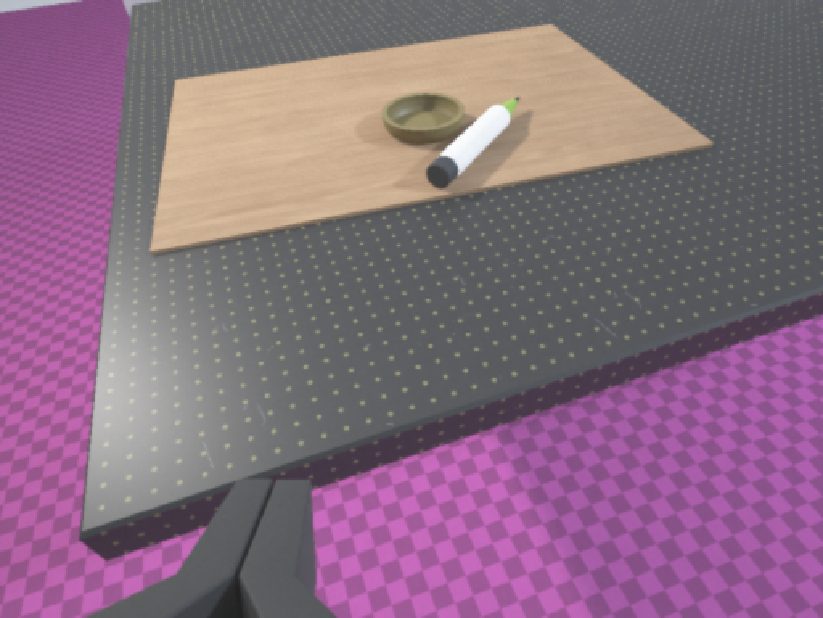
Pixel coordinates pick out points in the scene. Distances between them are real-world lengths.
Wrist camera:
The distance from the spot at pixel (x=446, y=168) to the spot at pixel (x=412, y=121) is 10cm.
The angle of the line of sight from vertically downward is 44 degrees.
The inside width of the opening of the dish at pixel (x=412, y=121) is 6cm.
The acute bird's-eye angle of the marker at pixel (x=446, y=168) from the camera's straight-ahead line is 35 degrees.
